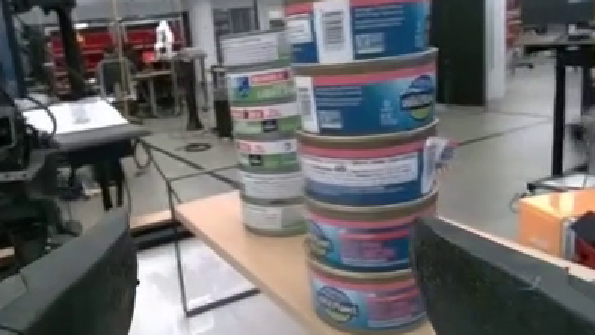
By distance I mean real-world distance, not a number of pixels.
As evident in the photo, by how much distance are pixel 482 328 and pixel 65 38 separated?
1547mm

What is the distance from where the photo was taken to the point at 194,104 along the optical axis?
5448 millimetres

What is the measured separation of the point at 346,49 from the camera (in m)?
0.263

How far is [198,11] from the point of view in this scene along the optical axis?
5.178 metres

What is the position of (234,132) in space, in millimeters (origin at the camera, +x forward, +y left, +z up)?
(460, 60, 34)

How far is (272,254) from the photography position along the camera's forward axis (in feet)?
1.414

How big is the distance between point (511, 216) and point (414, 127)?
3.147 m

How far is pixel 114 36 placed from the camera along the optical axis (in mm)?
4954

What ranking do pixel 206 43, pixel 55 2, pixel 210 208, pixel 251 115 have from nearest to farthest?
1. pixel 251 115
2. pixel 210 208
3. pixel 55 2
4. pixel 206 43

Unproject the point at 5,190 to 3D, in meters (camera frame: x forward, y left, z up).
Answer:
(0.568, 0.363, -0.030)

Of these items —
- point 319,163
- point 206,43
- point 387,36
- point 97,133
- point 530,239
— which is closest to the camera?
point 387,36

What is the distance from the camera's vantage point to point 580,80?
12.566 ft

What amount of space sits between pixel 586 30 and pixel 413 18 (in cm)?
332.2

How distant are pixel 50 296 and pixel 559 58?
3646 millimetres

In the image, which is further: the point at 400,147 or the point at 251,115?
the point at 251,115

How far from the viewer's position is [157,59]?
16.925 feet

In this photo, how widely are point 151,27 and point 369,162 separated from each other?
209.67 inches

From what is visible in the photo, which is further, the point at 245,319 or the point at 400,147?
the point at 245,319

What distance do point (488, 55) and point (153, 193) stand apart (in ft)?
12.801

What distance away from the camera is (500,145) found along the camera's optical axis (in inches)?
185.44

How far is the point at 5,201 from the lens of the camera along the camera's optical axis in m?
0.676

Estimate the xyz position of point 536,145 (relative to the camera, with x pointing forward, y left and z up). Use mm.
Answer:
(4604, -2088, 201)

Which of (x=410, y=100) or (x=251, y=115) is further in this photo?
(x=251, y=115)
